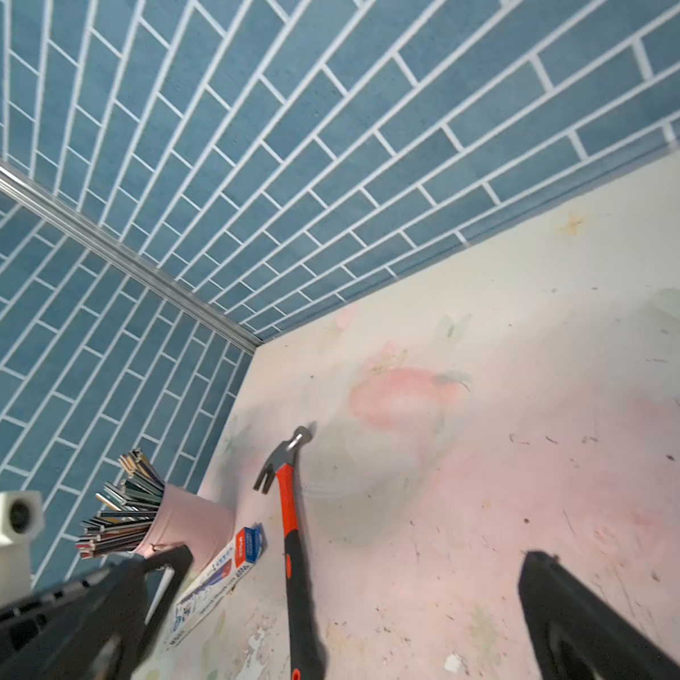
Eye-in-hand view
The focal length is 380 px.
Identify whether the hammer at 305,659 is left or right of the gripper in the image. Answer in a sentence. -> I'd say left.
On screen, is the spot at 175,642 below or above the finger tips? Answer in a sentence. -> In the photo, the spot at 175,642 is below the finger tips.
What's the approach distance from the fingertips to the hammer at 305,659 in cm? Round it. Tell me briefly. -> Roughly 13 cm ahead of the tips.
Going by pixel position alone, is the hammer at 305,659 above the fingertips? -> No.
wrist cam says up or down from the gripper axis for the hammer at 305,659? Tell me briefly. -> Down, in its own frame.
